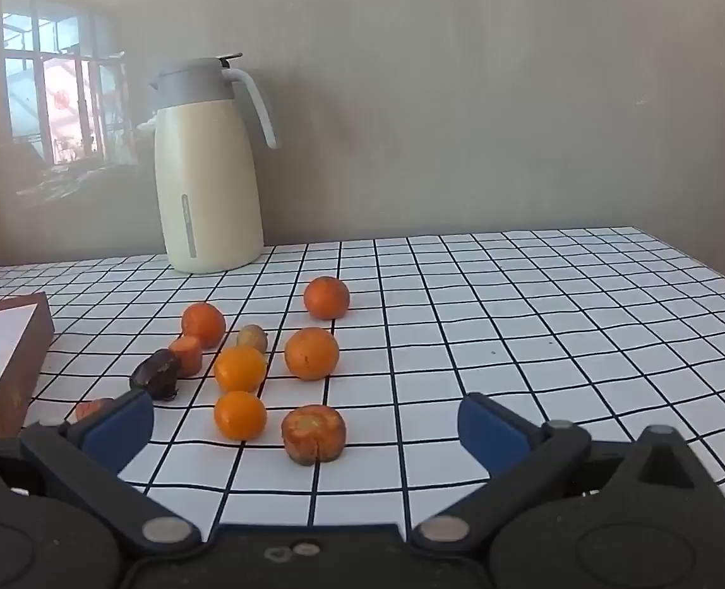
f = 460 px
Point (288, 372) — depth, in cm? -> ~34.7 cm
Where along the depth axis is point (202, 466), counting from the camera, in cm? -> ~24.7 cm
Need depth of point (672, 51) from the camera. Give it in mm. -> ~584 mm
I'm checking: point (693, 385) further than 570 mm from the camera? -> no
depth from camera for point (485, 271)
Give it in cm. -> ~52.5 cm
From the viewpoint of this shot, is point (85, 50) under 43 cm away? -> no
